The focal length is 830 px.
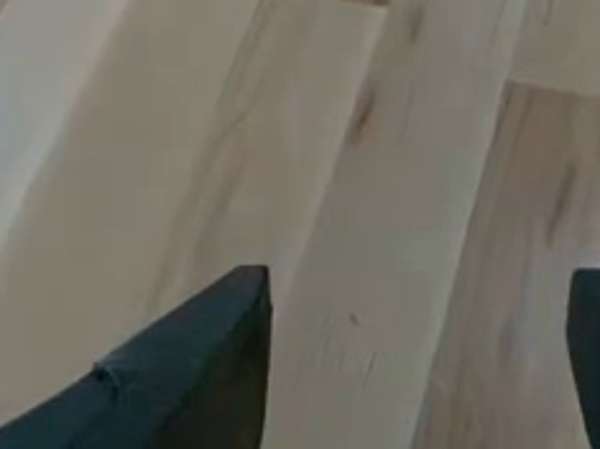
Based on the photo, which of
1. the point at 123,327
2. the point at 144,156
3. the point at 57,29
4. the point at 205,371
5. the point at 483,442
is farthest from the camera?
the point at 57,29

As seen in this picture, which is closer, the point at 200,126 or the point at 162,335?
the point at 162,335

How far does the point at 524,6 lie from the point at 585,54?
0.03m

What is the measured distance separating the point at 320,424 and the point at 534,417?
2.20 inches

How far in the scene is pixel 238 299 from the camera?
94 mm

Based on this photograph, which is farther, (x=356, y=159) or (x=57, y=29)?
(x=57, y=29)

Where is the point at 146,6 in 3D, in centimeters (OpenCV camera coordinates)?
(-5.3, -7.6, 28.7)

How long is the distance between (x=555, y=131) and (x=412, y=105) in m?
0.04

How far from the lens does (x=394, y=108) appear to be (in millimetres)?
256

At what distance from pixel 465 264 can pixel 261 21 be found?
109mm

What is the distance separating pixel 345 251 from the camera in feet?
0.79

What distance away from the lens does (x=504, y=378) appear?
219 mm

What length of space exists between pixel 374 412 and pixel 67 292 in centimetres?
9.6

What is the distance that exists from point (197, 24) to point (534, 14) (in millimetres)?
113

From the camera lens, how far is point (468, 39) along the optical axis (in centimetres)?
26.2

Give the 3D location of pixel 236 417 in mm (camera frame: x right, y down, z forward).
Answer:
(-6, 19, 86)

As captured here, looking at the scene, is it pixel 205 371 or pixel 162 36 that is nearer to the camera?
pixel 205 371

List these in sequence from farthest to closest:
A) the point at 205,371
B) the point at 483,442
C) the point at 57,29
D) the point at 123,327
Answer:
the point at 57,29 > the point at 123,327 > the point at 483,442 > the point at 205,371

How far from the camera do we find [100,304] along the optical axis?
0.805 feet

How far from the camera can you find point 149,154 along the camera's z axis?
0.26 meters

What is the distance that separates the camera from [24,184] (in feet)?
0.87

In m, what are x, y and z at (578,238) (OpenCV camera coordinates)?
(0.079, 0.004, 0.230)

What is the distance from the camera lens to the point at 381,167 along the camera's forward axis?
24.9 cm
